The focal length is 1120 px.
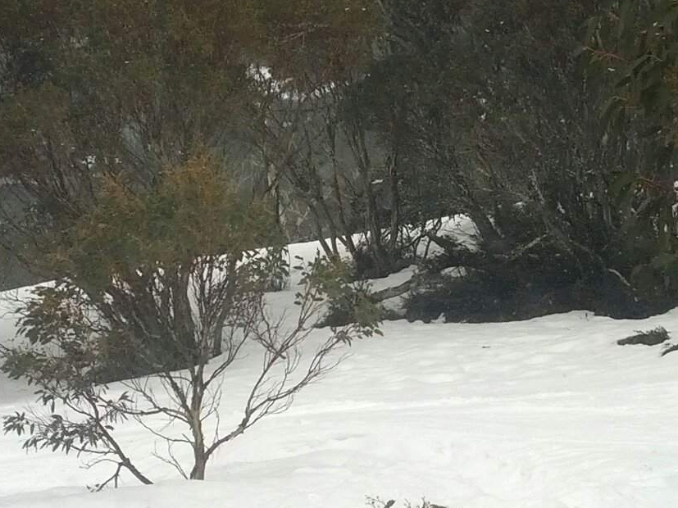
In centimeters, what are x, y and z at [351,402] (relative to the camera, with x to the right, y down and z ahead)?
(13, 141, 1064)

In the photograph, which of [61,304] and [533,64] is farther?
[533,64]

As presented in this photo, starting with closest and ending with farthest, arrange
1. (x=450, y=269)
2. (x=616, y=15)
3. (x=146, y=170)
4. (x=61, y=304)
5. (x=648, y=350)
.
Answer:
1. (x=616, y=15)
2. (x=61, y=304)
3. (x=648, y=350)
4. (x=146, y=170)
5. (x=450, y=269)

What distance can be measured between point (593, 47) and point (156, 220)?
4.37 m

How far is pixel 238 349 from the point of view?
8.53 meters

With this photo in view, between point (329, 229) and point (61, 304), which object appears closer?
point (61, 304)

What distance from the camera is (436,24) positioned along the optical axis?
1640 centimetres

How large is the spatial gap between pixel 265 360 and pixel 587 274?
22.1 feet

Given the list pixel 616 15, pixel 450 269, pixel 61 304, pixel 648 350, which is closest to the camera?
pixel 616 15

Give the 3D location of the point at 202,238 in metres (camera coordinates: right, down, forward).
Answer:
(-0.90, -0.10, 7.55)

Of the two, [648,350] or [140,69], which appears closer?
[648,350]

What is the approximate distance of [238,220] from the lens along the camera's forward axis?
776cm

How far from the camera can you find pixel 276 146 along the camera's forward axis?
16.7 metres

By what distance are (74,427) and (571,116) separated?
8.75 m

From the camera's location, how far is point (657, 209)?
11.2 ft

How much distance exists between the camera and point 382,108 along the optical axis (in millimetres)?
17313

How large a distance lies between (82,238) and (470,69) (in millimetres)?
8754

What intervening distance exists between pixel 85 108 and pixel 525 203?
590 cm

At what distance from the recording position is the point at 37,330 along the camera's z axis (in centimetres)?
780

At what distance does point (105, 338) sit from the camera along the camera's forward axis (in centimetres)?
762

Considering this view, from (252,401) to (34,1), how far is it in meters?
9.29

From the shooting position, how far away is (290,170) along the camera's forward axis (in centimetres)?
1745

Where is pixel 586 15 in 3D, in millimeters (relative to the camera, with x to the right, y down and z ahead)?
(2905, -2808, 12849)
